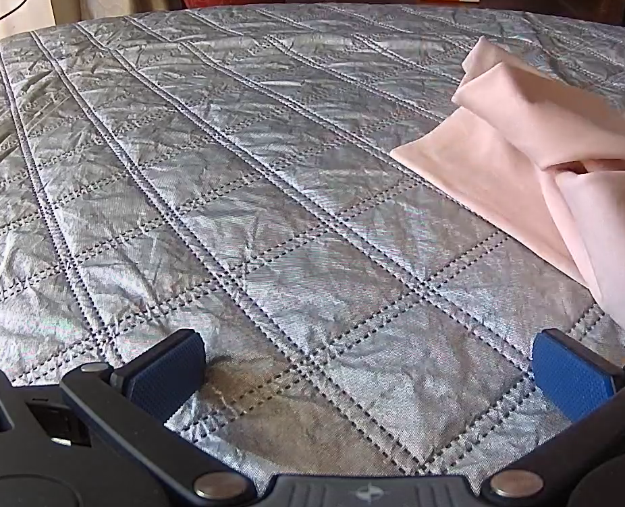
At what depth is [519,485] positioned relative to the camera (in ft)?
0.182

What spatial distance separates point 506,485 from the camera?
56 mm

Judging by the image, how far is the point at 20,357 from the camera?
0.460 feet

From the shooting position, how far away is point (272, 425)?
0.427 feet

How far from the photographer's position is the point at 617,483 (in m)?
0.051
